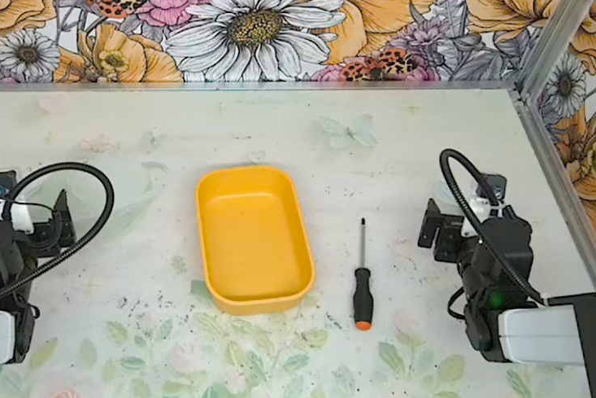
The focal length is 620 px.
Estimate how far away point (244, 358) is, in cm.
89.0
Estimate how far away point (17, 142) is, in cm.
115.4
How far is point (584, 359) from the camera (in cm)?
55.9
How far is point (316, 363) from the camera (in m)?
0.887
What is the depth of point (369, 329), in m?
0.911
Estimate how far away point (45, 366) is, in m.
0.884
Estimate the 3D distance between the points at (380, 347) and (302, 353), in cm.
11.4
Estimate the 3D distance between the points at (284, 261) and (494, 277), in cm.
33.1
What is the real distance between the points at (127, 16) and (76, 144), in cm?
25.7
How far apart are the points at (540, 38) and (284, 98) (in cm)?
50.4
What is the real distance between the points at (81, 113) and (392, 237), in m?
0.627
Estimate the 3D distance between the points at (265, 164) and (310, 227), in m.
0.162
